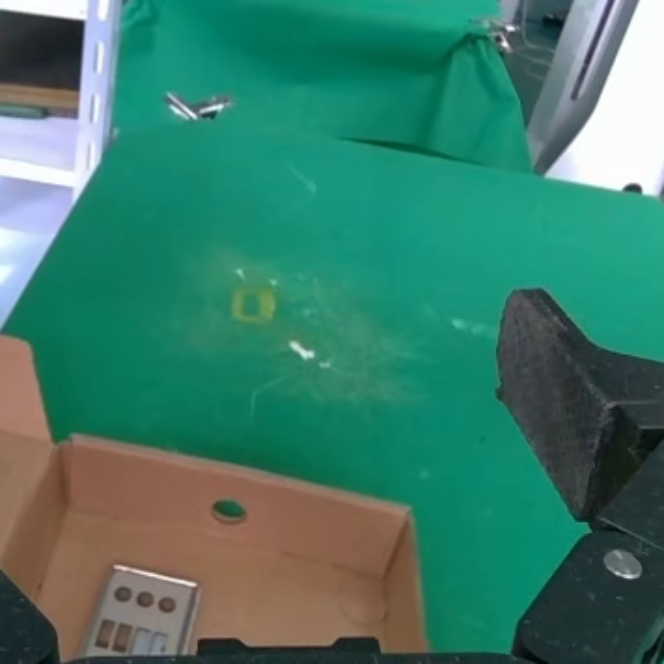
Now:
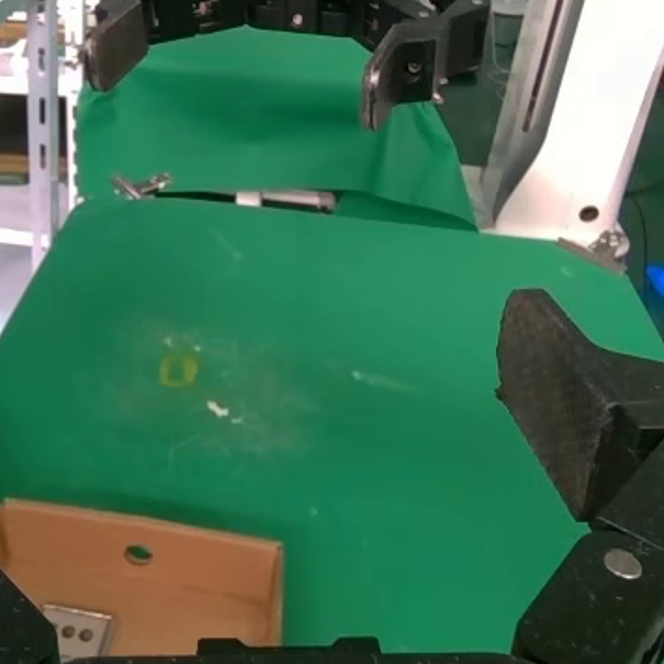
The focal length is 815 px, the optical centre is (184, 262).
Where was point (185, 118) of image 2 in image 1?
[229, 51]
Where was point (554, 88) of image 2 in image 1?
[611, 54]
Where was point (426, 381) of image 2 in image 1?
hidden
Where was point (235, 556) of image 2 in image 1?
[352, 520]
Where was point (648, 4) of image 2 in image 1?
out of view
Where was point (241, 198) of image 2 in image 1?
hidden
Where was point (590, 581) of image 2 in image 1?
on the gripper
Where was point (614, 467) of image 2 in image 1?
on the gripper
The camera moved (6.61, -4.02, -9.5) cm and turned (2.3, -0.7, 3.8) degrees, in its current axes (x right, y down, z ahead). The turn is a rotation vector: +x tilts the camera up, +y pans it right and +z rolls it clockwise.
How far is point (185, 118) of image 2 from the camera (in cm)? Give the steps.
Match in image 1: (229, 51)
Lens distortion: small
Corrected for the turn = (229, 51) rotated by (-2.3, 0.7, -3.8) degrees = (226, 83)
Parallax in x = 226 - 185 = 41 px
Pixels from centre = 226 - 184 = 42 px
Depth = (focal length · move right - pixels from centre · move ahead) / parallax = (815 · 6.61 - 42 · (-9.5)) / 41 = (5387.15 - (-399)) / 41 = 5786.15 / 41 = 141.1 cm
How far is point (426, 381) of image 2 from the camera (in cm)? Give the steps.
Match in image 1: hidden, so can't triangulate
Estimated depth ≈ 68.8 cm
